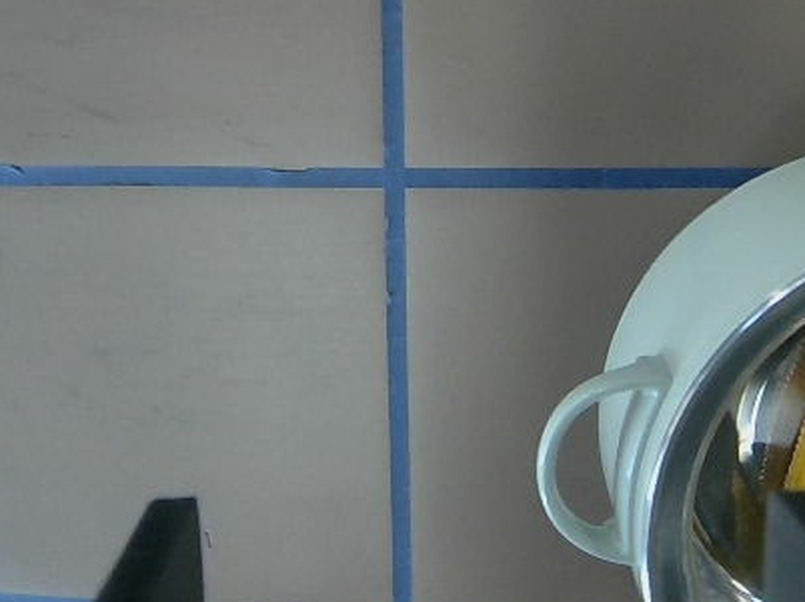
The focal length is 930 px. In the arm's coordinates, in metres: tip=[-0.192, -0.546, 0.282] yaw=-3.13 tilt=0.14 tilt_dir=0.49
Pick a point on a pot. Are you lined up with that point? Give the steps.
Pot: pixel (703, 389)
Spot straight below the gripper: (502, 203)
Error right in the image ≈ 0.068 m
Error up in the image ≈ -0.034 m
Image right, in the arm's axes = (cos(yaw), sin(yaw)) = (cos(-3.13), sin(-3.13)) = (-1.000, -0.012)
Image up, in the arm's axes = (-sin(yaw), cos(yaw)) = (0.012, -1.000)
Move = error right × image right + error up × image up = 0.068 × (-1.000, -0.012) + (-0.034) × (0.012, -1.000) = (-0.068, 0.033) m
Goal = tip + move = (-0.192, -0.546) + (-0.068, 0.033) = (-0.260, -0.513) m
Length of the move = √((-0.068)² + 0.033²) = 0.076 m
Lined up (within 0.02 m)? 0.076 ≥ 0.02, so no
